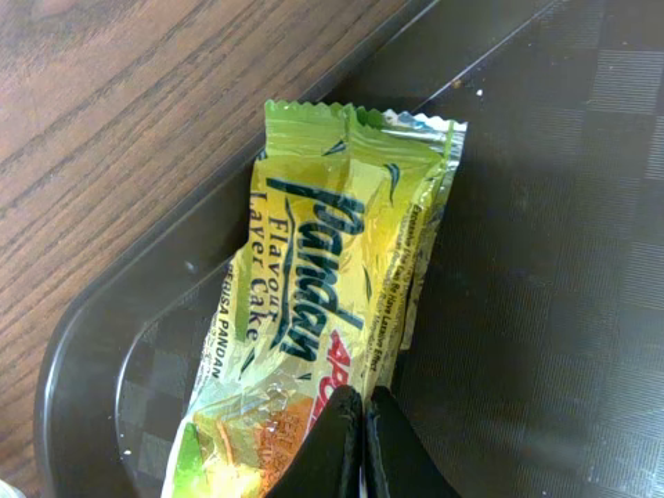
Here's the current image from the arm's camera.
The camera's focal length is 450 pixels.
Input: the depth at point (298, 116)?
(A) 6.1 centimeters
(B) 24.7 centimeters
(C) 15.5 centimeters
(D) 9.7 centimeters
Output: (D)
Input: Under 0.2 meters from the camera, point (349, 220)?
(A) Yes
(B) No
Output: (A)
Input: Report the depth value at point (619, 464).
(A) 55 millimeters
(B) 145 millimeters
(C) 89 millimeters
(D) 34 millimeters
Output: (C)
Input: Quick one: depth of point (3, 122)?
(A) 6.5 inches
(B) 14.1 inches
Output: (A)
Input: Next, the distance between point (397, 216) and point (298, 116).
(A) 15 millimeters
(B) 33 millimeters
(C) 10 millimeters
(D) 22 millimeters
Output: (B)
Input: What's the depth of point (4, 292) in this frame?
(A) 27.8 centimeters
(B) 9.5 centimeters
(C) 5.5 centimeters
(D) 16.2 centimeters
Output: (D)
